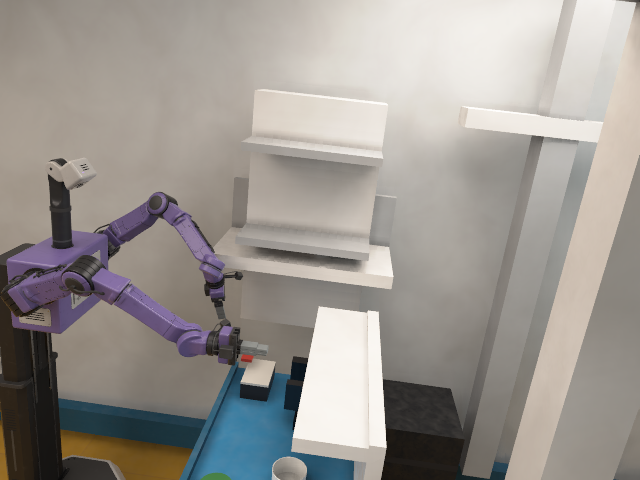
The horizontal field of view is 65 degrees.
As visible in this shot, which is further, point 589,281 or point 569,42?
point 569,42

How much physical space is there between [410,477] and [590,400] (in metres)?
1.326

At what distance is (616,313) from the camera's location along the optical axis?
991 millimetres

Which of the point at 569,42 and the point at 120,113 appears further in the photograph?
the point at 120,113

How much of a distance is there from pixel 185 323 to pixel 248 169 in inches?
41.19

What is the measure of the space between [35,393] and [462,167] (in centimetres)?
193.0

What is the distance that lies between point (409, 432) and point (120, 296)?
1344mm

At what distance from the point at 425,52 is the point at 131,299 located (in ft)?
4.988

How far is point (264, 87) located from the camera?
86.46 inches

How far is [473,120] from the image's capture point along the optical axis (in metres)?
1.907

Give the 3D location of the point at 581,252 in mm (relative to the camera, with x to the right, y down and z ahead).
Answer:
(551, 26, 1068)

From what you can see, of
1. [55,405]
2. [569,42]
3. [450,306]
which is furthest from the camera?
[450,306]

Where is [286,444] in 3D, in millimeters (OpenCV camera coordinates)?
(-108, 656, 1626)

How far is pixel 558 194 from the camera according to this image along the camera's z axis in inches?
77.74

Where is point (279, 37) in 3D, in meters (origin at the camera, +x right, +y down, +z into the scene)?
(-0.170, -0.851, 2.129)

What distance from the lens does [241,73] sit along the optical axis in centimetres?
218.6

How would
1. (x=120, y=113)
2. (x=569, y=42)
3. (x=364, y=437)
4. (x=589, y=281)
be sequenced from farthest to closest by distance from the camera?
(x=120, y=113) > (x=569, y=42) > (x=364, y=437) > (x=589, y=281)

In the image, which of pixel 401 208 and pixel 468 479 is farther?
pixel 468 479

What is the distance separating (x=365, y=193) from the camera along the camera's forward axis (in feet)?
6.484

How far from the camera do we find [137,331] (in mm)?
2623

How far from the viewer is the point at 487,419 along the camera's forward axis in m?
2.309

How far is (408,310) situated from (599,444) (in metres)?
1.389

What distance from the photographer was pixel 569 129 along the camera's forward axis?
1889mm
